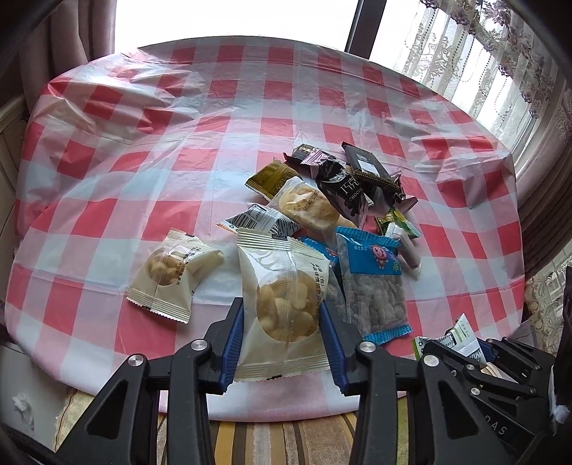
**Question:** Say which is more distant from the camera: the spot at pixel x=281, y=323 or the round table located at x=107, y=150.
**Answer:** the round table located at x=107, y=150

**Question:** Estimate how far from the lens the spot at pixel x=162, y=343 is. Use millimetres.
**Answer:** 142 millimetres

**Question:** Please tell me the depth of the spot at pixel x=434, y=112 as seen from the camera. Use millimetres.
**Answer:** 368 millimetres

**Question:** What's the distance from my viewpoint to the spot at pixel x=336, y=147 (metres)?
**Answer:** 0.337 metres

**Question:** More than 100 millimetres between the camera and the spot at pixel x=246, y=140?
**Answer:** yes

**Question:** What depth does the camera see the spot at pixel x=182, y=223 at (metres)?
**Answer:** 0.207 metres

